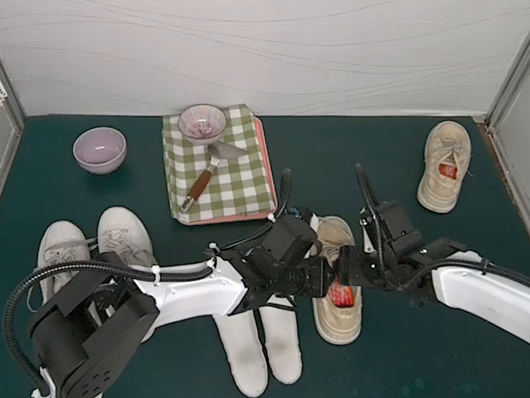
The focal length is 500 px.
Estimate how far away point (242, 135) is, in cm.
119.8
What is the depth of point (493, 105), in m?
1.232
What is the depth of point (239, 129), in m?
1.214
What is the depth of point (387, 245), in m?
0.727
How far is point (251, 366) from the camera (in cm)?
85.2
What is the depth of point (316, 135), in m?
1.195
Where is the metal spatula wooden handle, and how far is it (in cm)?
(218, 150), 118.3 cm
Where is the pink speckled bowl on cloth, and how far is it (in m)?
(199, 123), 1.192 m
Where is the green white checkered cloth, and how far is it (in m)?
(239, 186), 1.103 m
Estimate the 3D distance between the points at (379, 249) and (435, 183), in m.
0.371
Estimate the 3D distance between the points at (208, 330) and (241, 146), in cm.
45.1
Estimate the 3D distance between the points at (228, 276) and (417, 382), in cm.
43.6
